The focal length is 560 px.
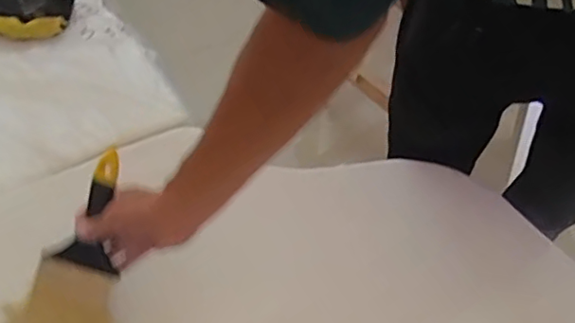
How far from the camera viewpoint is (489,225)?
2.844 ft

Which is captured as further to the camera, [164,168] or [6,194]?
[164,168]

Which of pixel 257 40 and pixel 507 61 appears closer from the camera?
pixel 257 40

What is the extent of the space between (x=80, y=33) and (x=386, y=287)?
0.662 meters

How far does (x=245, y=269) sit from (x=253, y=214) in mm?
86

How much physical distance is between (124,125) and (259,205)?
0.780 feet

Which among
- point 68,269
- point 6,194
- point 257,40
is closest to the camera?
point 257,40

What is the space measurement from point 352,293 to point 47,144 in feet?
1.668

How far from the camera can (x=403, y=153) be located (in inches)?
34.88

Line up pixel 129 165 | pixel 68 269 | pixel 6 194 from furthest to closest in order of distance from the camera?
pixel 129 165 → pixel 6 194 → pixel 68 269

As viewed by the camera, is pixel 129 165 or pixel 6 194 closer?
pixel 6 194

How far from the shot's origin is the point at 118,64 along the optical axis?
92.5 centimetres

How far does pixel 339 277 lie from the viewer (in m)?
0.872

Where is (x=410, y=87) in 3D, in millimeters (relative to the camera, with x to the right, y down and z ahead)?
(181, -108, 832)

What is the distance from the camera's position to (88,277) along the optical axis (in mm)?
630

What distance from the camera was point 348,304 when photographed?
2.820 feet

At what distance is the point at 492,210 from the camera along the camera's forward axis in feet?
2.857

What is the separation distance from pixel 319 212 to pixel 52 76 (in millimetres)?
479

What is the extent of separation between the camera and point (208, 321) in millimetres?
827

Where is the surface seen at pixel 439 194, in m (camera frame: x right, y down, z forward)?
(0.239, 0.053, 0.887)

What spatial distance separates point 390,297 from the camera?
858 millimetres

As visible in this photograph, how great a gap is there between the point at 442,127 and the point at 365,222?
18.9 cm

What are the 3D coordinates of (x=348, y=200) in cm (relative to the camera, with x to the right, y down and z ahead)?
(9.6, 6.2, 89.2)
